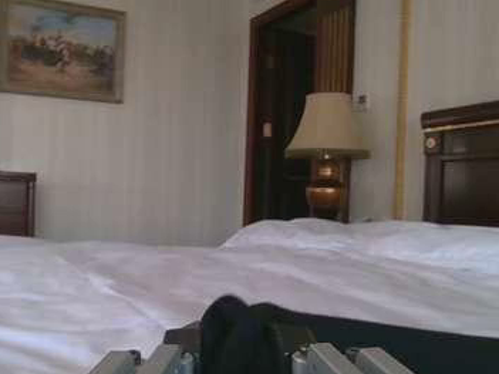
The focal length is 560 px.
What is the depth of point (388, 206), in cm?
280.7
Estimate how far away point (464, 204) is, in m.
2.381
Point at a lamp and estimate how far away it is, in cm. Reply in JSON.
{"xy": [324, 137], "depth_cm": 276.3}
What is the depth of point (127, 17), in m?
3.730
